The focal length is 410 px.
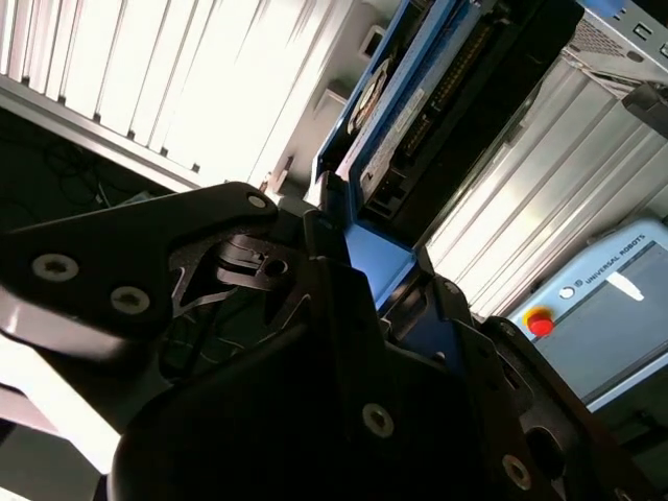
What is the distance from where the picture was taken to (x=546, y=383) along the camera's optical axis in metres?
0.106

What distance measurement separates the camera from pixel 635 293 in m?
0.509

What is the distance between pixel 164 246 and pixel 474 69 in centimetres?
9.3

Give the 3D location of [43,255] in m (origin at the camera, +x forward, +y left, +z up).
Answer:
(0.068, 0.048, -0.001)

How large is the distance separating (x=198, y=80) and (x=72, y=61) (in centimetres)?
13.5

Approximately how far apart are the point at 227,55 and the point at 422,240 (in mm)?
376

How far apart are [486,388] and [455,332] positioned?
18 millimetres

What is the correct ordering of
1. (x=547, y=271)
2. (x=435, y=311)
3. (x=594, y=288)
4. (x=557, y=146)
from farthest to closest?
(x=547, y=271) → (x=594, y=288) → (x=557, y=146) → (x=435, y=311)

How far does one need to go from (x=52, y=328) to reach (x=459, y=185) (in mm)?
107

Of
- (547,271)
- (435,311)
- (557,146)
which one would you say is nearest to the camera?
(435,311)

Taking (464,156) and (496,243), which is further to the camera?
(496,243)

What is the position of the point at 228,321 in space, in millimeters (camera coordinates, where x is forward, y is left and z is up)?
(1648, 417, -294)

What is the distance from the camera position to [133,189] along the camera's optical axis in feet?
4.592

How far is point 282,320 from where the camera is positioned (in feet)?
0.333

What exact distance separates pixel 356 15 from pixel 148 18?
20.7 cm

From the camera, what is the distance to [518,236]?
514 mm

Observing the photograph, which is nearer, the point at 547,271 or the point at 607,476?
the point at 607,476

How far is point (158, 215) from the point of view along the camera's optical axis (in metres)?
0.088

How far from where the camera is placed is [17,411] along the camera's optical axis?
76mm

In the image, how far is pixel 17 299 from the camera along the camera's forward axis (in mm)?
60

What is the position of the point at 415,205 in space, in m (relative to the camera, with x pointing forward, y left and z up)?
(0.130, -0.026, 0.014)

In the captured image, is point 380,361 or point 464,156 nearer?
point 380,361

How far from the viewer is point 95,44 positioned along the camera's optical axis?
0.423 metres
